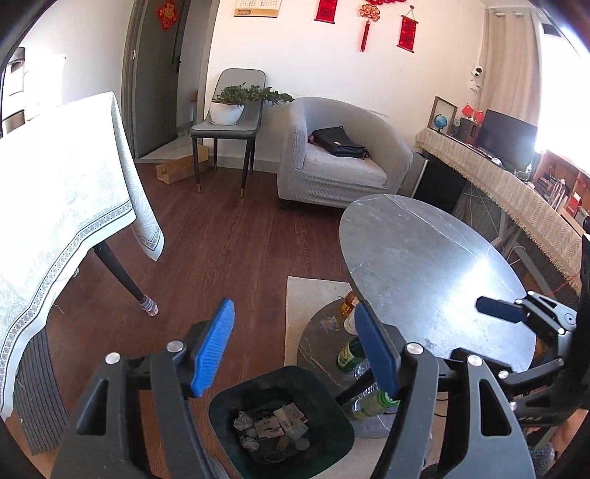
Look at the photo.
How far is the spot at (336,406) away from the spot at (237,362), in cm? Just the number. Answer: 39.6
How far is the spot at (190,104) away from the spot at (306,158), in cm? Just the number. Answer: 232.9
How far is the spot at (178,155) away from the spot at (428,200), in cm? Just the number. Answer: 224.3
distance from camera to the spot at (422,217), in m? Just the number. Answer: 0.449
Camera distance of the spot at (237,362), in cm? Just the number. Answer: 63.2
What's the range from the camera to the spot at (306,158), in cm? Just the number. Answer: 109.1
